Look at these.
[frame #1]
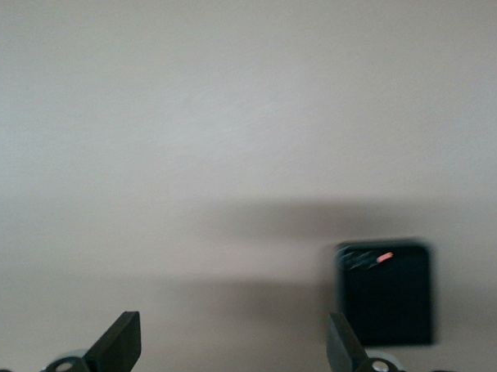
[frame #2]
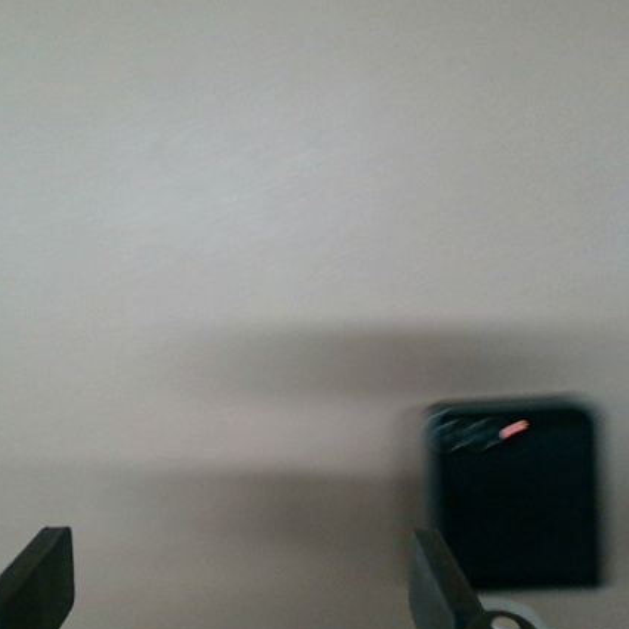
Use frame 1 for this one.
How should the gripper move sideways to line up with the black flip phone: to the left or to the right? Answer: right
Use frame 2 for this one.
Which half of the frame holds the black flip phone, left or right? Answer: right
